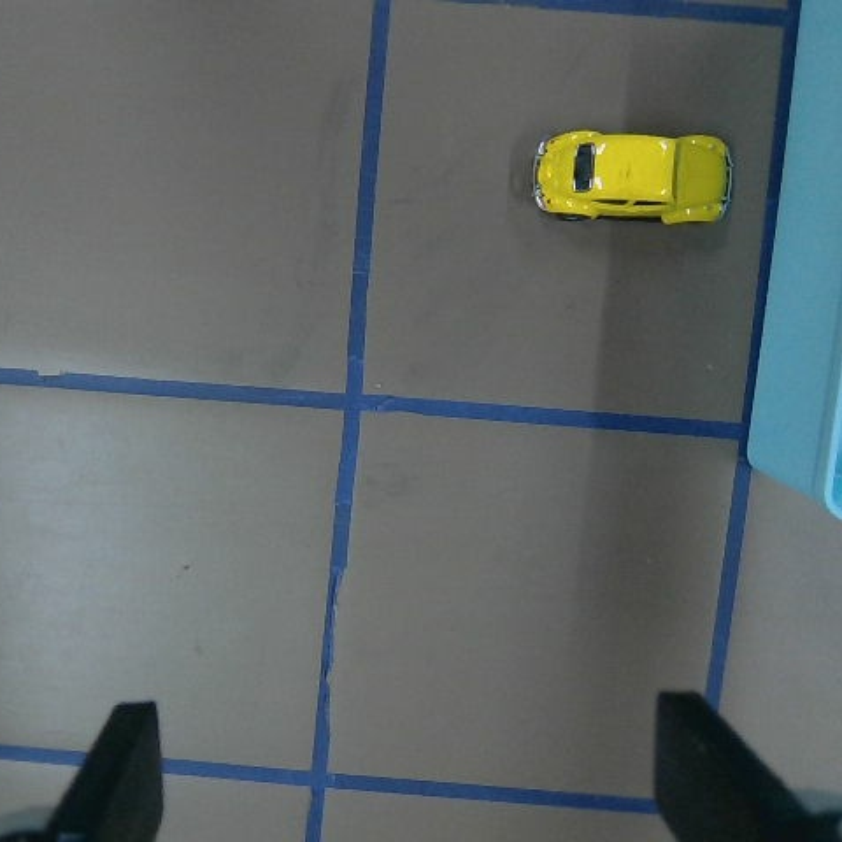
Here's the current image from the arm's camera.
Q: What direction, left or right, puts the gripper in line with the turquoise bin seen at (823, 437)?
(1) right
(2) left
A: 1
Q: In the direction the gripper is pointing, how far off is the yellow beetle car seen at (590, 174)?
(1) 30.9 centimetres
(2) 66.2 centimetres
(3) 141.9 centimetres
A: 1
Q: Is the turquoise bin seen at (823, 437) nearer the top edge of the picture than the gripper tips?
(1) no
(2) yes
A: 2
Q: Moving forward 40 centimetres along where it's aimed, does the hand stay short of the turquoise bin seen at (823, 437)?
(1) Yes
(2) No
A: 2
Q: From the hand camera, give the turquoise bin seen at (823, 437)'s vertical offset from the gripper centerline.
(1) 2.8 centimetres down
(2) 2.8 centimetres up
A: 2
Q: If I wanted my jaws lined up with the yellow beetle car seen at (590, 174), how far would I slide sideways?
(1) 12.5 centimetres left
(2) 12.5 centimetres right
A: 2
